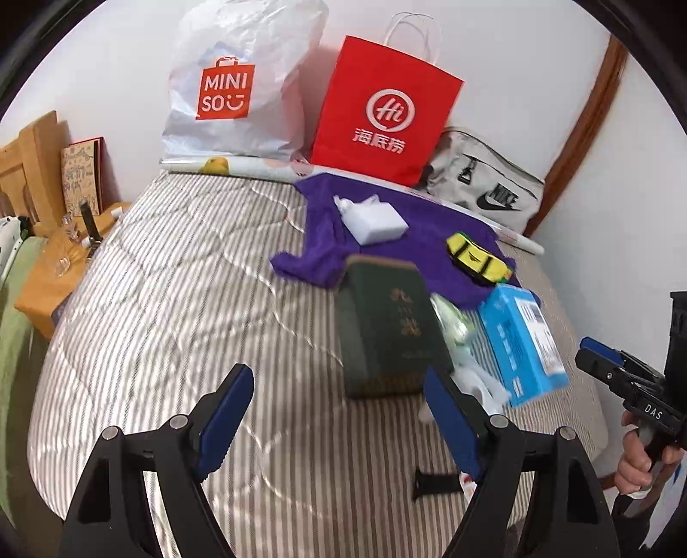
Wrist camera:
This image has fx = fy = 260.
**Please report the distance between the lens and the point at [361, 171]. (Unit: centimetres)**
The depth is 47 centimetres.

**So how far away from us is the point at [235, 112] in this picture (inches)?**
I'd say 12 inches.

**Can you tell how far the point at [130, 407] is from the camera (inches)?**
Its depth is about 6 inches.

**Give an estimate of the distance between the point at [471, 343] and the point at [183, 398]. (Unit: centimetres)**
Roughly 33 centimetres.

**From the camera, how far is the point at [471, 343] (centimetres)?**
Estimated at 31 centimetres.

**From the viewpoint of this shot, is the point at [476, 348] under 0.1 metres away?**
No

